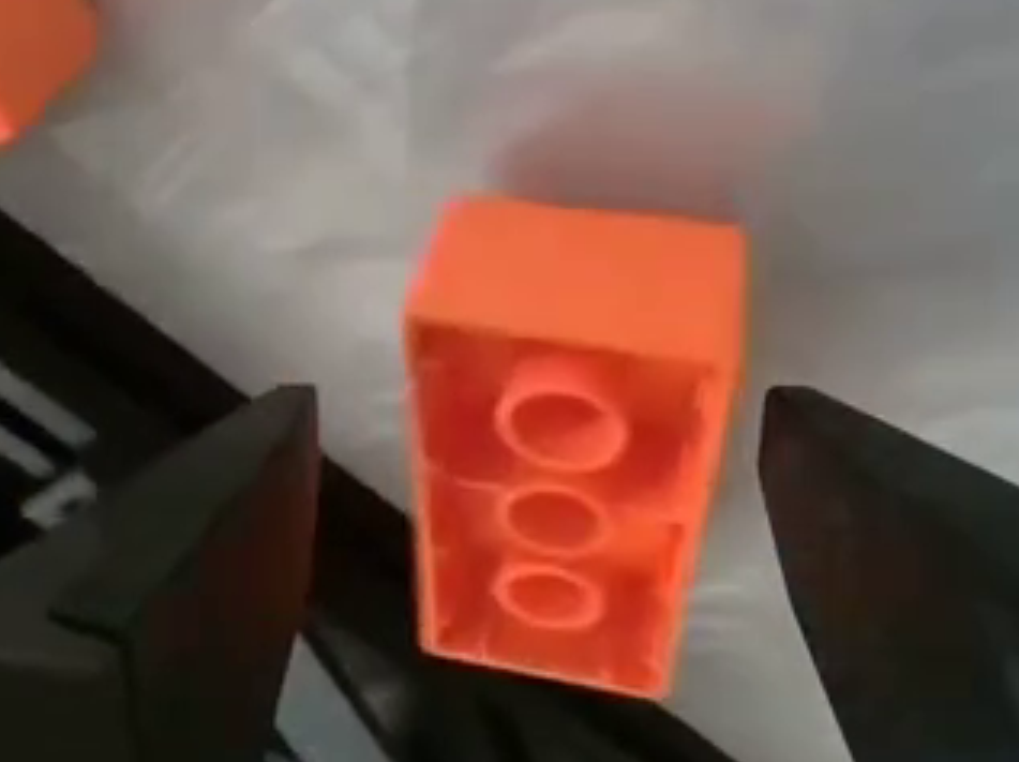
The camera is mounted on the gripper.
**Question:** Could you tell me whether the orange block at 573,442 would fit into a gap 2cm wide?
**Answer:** No.

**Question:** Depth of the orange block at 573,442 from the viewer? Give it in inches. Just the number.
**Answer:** 4.3

